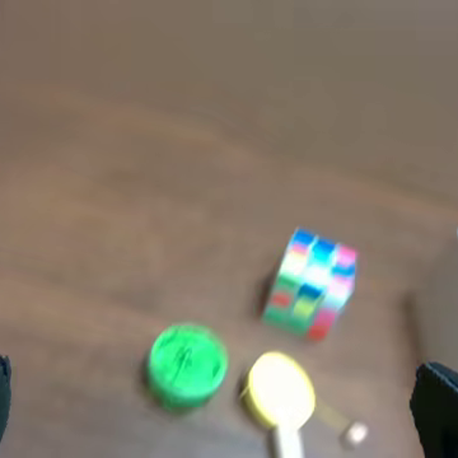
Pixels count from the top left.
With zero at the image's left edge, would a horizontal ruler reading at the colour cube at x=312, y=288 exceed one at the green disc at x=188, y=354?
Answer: Yes
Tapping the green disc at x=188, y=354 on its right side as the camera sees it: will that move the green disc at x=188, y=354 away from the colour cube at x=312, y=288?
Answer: Yes
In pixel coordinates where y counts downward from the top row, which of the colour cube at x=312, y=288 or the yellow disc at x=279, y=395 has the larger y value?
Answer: The yellow disc
